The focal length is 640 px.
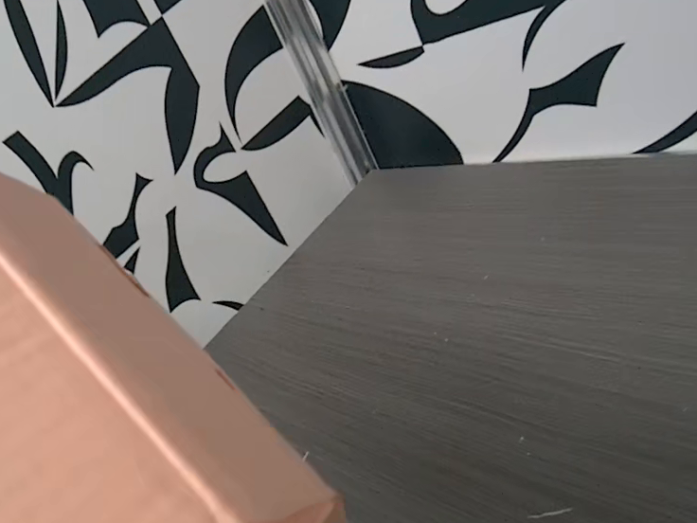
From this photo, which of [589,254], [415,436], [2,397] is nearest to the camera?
[2,397]

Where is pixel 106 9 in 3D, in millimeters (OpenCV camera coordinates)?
(-267, -255, 682)

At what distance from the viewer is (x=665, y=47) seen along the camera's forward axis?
0.606 meters

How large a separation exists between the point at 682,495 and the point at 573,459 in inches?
2.26

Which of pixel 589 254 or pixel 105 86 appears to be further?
pixel 105 86

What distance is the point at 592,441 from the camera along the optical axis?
0.411 m

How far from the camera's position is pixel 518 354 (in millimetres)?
496

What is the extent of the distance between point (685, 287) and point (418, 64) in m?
0.394

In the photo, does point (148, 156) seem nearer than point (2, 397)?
No

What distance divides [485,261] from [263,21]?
16.53 inches

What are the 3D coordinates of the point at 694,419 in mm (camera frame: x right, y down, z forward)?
(188, 86, 399)

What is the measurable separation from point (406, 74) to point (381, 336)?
1.098 feet

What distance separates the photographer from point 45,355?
97mm

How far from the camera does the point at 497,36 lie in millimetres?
693

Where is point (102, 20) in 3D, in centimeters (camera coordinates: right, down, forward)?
(-27.1, -24.4, 67.9)

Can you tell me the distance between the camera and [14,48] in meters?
0.618

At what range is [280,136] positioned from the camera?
2.777ft

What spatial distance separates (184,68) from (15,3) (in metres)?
0.196

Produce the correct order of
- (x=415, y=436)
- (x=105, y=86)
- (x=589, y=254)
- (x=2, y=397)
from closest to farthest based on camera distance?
(x=2, y=397), (x=415, y=436), (x=589, y=254), (x=105, y=86)

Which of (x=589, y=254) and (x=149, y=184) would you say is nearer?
(x=589, y=254)

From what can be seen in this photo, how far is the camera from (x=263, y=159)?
0.830 metres

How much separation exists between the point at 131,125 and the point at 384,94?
1.025 feet

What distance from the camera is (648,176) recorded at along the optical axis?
0.598 metres
